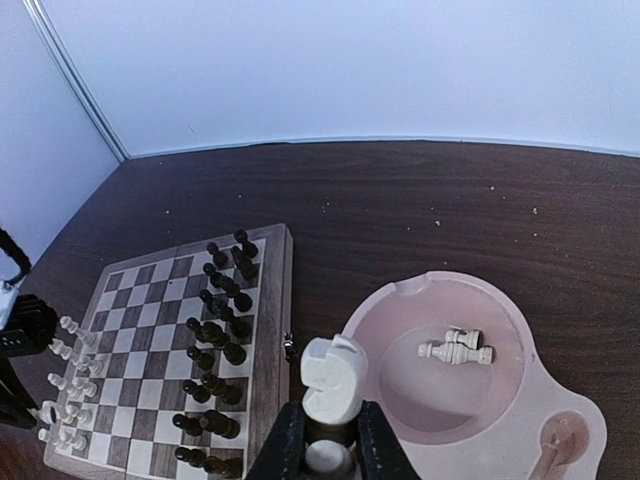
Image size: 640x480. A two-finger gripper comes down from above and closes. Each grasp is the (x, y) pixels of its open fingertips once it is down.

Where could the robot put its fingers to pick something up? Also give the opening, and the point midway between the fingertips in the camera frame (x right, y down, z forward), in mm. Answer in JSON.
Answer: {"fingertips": [[200, 341], [252, 352]], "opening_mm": 53, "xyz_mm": [-80, 87, 255]}

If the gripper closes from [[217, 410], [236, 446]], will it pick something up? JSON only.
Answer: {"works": true}

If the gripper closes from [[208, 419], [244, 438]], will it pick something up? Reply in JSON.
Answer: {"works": true}

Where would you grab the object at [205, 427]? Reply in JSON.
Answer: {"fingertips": [[201, 430], [251, 428]]}

